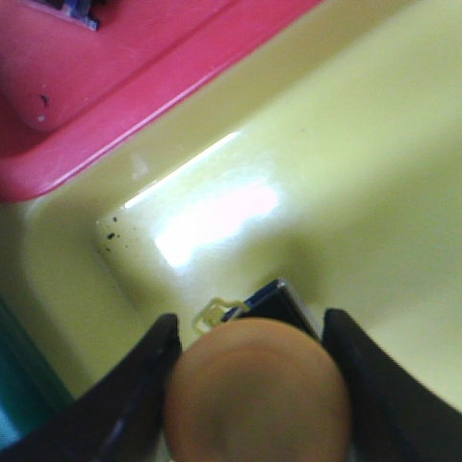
Question: Approach-axis distance from fingertips to the yellow tray @ (x=372, y=163), please. In millimeters, please. Roughly is fine. Digits only.
Answer: 69

Question: how far is the red tray @ (x=44, y=91) away from the gripper tips
In millimeters, please. Roughly is fine. Digits only.
Answer: 129

Question: How far should you strafe to line up with the yellow tray @ (x=372, y=163) (millimeters)? Roughly is fine.
Answer: right: 40

